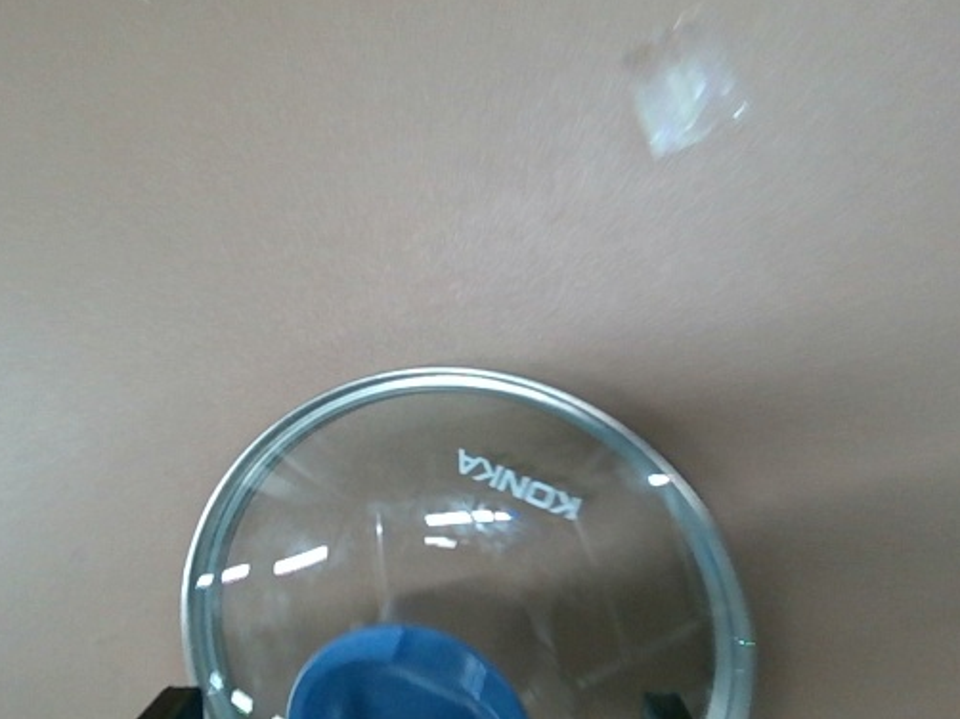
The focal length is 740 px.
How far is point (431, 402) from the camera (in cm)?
21.7
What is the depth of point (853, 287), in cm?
19.2
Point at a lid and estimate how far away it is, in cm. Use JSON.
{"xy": [431, 526], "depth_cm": 22.3}
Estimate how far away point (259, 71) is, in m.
0.21
